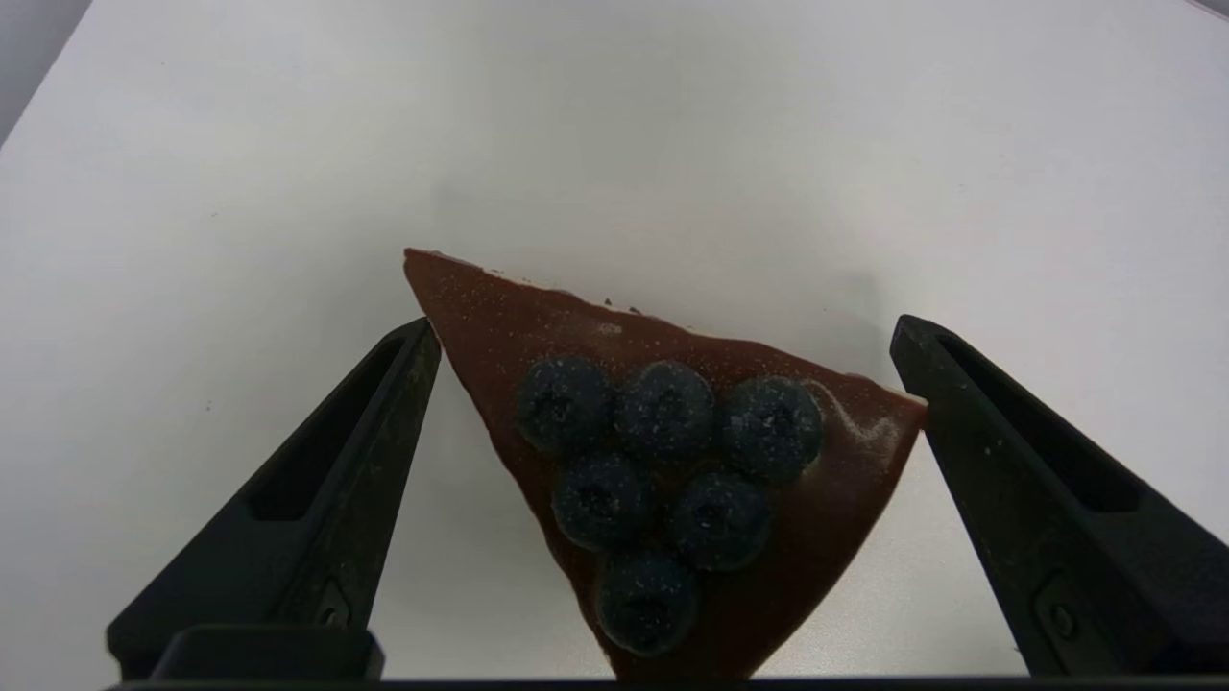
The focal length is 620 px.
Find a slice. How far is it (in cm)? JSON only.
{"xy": [667, 420], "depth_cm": 9.0}
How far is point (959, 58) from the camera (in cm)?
14.9
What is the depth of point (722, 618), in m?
0.095
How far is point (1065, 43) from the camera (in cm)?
14.8
